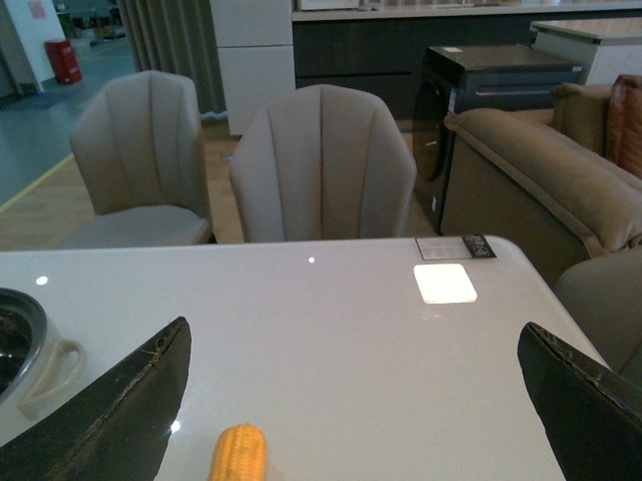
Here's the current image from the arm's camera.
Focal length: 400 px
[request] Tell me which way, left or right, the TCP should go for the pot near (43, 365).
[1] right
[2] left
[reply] 2
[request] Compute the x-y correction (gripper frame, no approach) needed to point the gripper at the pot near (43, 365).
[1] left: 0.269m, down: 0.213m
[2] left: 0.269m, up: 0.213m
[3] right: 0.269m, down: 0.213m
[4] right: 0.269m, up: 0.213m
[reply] 1
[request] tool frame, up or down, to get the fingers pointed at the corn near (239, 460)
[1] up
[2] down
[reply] 2
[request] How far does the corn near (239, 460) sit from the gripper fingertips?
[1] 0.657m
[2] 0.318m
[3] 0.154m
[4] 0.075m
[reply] 2
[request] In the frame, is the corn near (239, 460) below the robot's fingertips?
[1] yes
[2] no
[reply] 1
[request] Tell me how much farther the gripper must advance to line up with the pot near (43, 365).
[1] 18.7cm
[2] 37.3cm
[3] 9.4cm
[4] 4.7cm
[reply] 1
